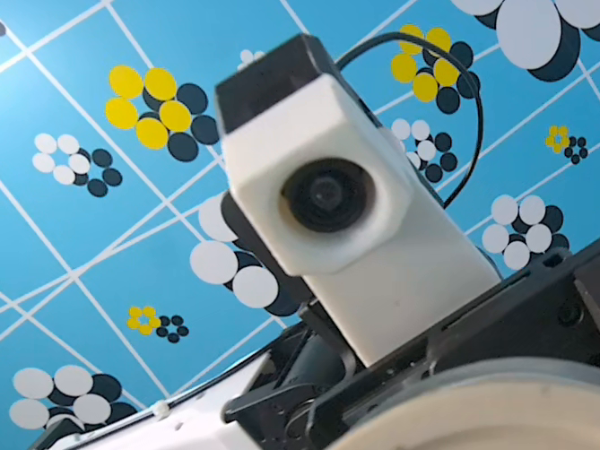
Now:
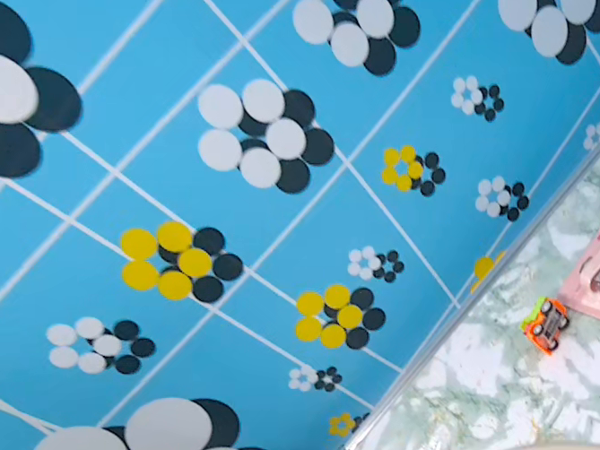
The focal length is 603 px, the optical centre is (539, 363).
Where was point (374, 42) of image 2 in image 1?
[533, 255]
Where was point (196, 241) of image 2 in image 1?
hidden
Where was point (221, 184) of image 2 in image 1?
hidden
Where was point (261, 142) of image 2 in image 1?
hidden
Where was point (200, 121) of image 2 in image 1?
hidden
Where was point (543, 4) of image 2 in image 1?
out of view
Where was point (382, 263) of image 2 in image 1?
hidden
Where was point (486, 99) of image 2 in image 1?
out of view
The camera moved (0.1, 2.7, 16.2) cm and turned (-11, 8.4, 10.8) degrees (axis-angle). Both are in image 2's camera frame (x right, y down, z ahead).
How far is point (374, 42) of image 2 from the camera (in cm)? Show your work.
Match in image 1: (533, 255)
Lens distortion: small, but non-square pixels can throw off triangulation
Depth by eye ≈ 60.1 cm
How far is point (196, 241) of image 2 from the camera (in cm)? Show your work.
Match in image 1: hidden, so can't triangulate
Depth by eye ≈ 58.7 cm
